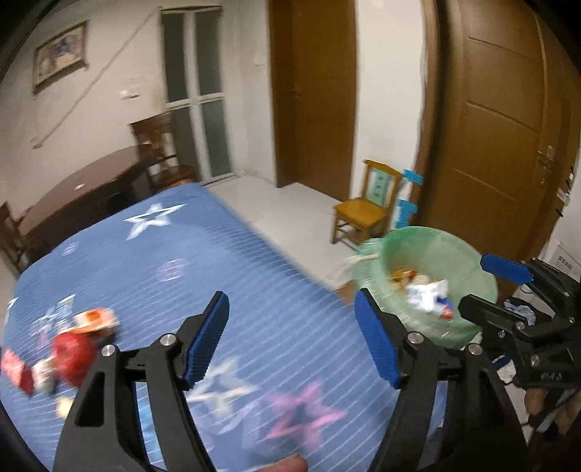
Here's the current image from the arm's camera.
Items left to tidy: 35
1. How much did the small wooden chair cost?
Can't tell from a photo.
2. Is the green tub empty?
No, there are some things inside it.
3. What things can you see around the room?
Blue patterned rug, green tub, wooden chairs, dark table, doors, picture frame, small items on the rug.
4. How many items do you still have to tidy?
I still have 35 items to tidy.
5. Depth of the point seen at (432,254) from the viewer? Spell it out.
Forty-two centimetres
